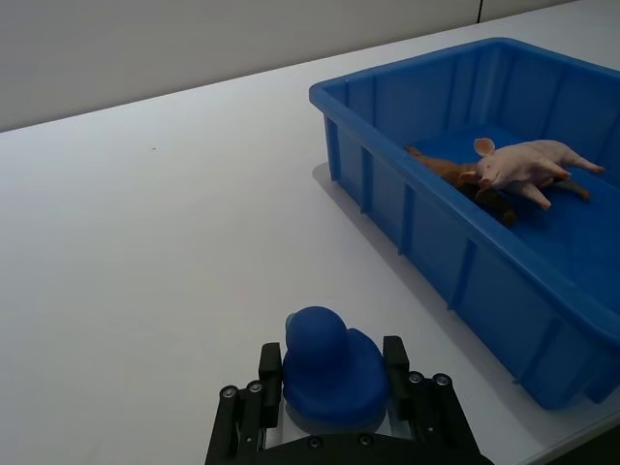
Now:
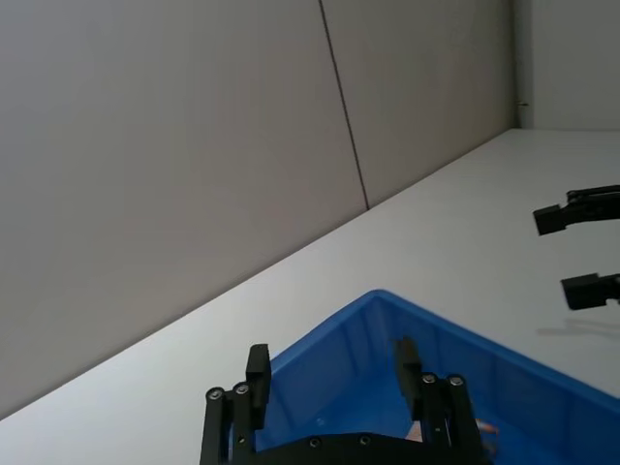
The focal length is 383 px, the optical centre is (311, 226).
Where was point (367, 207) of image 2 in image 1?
[478, 21]
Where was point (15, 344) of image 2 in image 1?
[111, 27]
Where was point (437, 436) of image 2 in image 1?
on the gripper
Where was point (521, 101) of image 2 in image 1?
out of view
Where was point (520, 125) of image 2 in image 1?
out of view
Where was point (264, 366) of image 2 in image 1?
on the gripper
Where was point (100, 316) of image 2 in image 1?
[190, 32]
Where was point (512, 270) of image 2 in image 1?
out of view
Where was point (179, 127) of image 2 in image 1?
out of view
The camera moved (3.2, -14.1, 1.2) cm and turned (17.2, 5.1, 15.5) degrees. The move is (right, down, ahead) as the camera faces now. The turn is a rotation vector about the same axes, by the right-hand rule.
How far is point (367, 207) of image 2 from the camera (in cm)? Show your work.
Match in image 1: (478, 21)
Lens distortion: small
With the camera's turn undone = (478, 21) rotated by (-17.2, -5.1, -15.5) degrees = (385, 127)
Shift in y = 127 - 207 = -80 px
Pixels from centre = 127 - 226 = -99 px
Depth = (focal length · move down - pixels from centre · move ahead) / shift = (383 · (-14.1) - (-99) · 1.2) / (-80) = (-5400.3 - (-118.8)) / (-80) = -5281.5 / (-80) = 66.0 cm
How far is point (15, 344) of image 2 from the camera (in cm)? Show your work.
Match in image 1: (111, 27)
Lens distortion: small
With the camera's turn undone = (111, 27) rotated by (-17.2, -5.1, -15.5) degrees = (54, 210)
Shift in y = 210 - 344 = -134 px
Pixels from centre = 210 - 226 = -16 px
Depth = (focal length · move down - pixels from centre · move ahead) / shift = (383 · (-14.1) - (-16) · 1.2) / (-134) = (-5400.3 - (-19.2)) / (-134) = -5381.1 / (-134) = 40.2 cm
